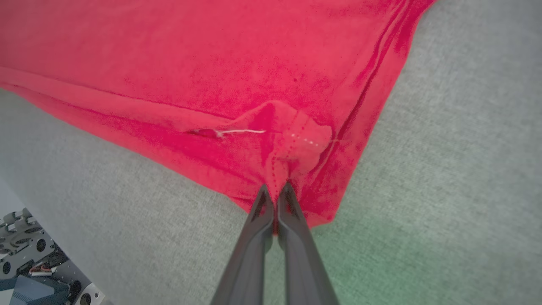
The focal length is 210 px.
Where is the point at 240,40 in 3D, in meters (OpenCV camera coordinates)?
(-0.019, -0.069, 0.129)

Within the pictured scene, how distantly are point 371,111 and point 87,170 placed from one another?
19.0cm

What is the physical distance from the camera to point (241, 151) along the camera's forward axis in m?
0.112

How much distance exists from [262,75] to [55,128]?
0.172 meters

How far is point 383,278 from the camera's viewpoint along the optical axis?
0.097 m

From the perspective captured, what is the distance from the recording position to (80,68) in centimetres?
15.3

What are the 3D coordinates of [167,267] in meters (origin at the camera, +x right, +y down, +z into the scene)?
(-0.060, 0.068, 0.121)

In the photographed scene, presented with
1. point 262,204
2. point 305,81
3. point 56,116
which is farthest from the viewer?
point 56,116

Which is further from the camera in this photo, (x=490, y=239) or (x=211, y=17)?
(x=211, y=17)

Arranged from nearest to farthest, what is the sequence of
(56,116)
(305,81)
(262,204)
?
(262,204) → (305,81) → (56,116)

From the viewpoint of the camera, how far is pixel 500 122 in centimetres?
9.9

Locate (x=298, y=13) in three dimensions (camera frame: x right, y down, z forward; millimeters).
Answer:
(17, -85, 126)

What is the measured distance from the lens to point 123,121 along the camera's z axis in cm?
13.6

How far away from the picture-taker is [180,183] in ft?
0.415

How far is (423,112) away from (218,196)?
11.8 cm

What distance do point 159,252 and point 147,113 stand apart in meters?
0.085

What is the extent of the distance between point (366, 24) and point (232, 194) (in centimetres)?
12.1

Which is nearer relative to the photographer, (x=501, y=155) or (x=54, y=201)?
(x=501, y=155)

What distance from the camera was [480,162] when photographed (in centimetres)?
9.7

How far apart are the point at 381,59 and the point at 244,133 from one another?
8.2 cm

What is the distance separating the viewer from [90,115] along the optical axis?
14.4 centimetres

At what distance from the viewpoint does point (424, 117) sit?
10.5 cm

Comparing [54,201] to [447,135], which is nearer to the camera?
[447,135]
